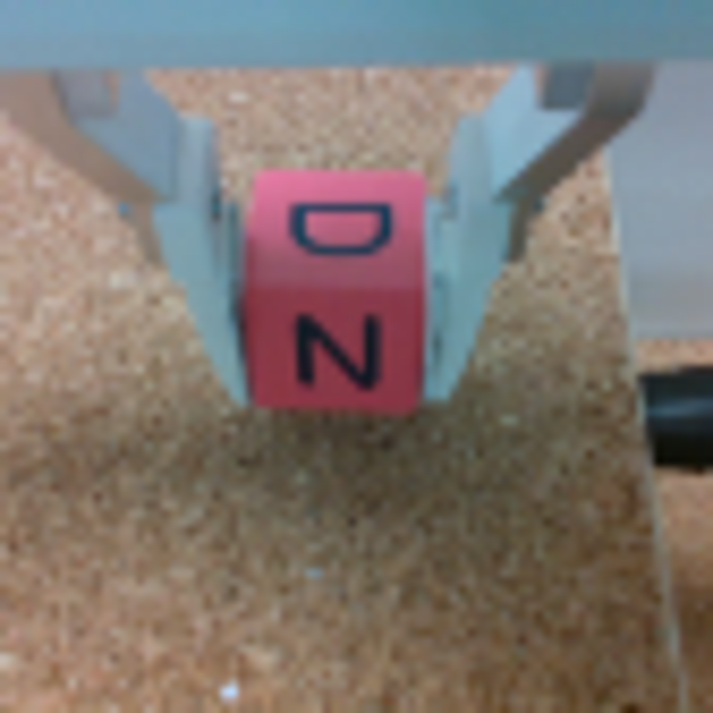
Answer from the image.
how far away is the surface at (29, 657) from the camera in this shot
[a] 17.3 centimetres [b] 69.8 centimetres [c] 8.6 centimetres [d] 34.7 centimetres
a
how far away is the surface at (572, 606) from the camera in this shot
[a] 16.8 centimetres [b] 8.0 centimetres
a
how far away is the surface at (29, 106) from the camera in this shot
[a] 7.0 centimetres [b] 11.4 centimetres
b
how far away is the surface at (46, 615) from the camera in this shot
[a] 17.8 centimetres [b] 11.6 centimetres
a
